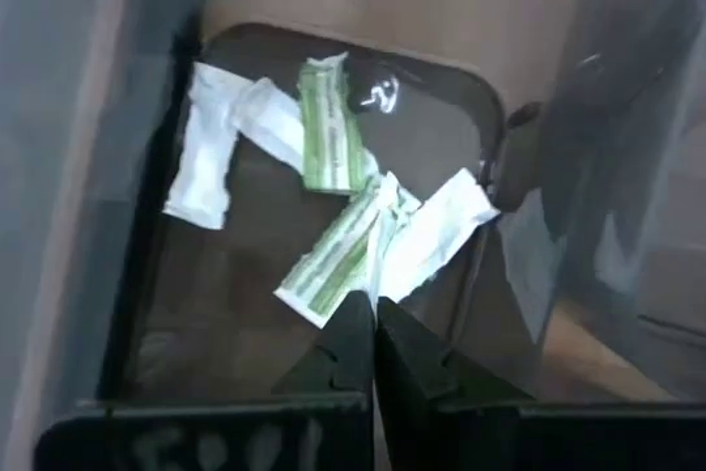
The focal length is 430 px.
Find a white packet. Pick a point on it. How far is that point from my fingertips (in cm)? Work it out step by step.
Where the fingertips would meet: pixel (376, 313), depth: about 11.0 cm
White packet: pixel (198, 195), depth: about 16.1 cm
Ahead = object depth - fingertip depth = 16.1 - 11.0 = 5.1 cm
Right of the fingertips: about -6.3 cm
Down from the fingertips: about -3.6 cm
Total distance = sqrt(ahead^2 + right^2 + down^2) = sqrt(5.1^2 + (-6.3)^2 + (-3.6)^2) = 8.9 cm
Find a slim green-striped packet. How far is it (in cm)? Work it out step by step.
Location: (335, 172)
Edges: (328, 57), (335, 191)
Size in the image = sqrt((335 - 328)^2 + (191 - 57)^2) = 134 px
Real size: about 5.1 cm
Depth = focal length * real size / size in the image = 430 * 5.1 / 134 = 16.4 cm
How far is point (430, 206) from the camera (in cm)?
16.0
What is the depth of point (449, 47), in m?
0.16
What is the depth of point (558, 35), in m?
0.16
